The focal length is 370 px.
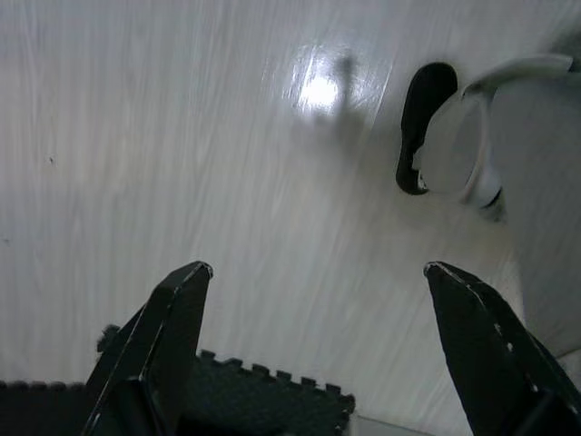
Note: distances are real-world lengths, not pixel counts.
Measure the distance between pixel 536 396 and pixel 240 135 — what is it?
53.7 cm

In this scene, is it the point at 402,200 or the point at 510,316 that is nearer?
the point at 510,316

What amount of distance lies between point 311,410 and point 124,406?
71.3 cm

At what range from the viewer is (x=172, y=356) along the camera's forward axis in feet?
0.27

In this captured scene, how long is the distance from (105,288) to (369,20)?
2.030 ft

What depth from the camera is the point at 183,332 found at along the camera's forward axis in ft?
0.29

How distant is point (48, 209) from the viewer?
2.077ft

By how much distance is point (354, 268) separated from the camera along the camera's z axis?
63.0cm

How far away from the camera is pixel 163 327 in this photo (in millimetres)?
78

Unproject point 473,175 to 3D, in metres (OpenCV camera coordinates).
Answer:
(0.118, -0.027, 0.243)

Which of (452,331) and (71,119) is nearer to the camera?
(452,331)

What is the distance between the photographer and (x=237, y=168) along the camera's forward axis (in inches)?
22.98

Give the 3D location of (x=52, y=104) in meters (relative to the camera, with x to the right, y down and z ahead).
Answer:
(-0.364, -0.171, 0.565)

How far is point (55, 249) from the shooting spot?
2.165ft

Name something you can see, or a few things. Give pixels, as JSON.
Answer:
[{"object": "black jigsaw-edged mat", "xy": [264, 400]}]

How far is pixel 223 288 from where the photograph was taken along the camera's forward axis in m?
0.66

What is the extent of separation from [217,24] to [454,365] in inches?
21.11
